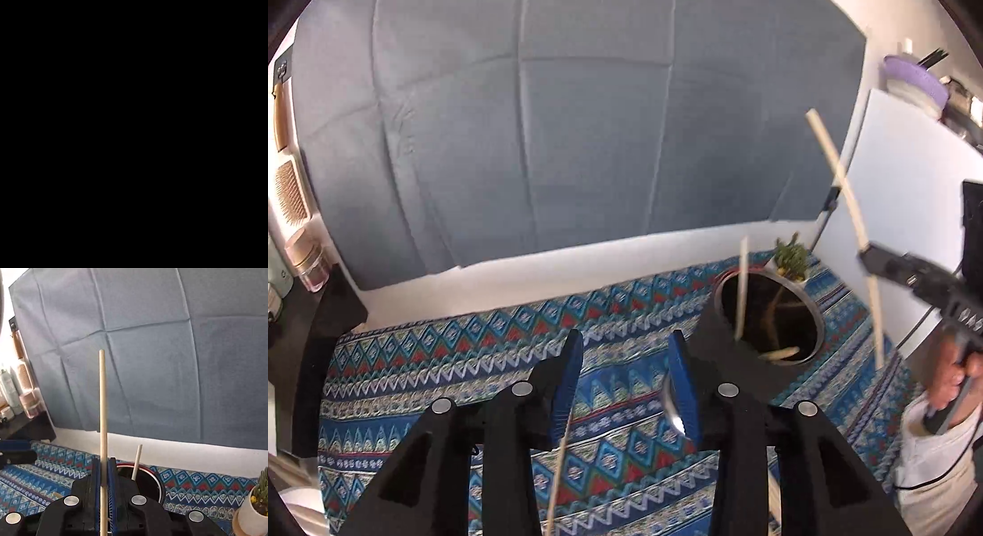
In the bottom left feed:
* **distance from camera to the spot at pixel column 74, row 517:** 0.06 m.
* **closer one (the spot at pixel column 196, row 478, the spot at pixel column 207, row 506):** The spot at pixel column 207, row 506.
* **the spot at pixel column 166, row 289 camera range:** 0.34 m.
* **viewer distance to the spot at pixel column 195, row 298:** 0.33 m.
